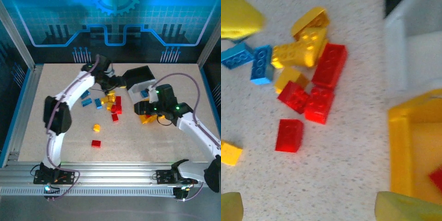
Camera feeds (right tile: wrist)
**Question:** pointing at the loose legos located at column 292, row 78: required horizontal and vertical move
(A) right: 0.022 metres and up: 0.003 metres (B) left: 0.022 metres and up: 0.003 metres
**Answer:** B

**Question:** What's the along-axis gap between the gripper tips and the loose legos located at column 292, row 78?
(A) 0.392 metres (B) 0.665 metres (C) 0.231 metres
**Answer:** C

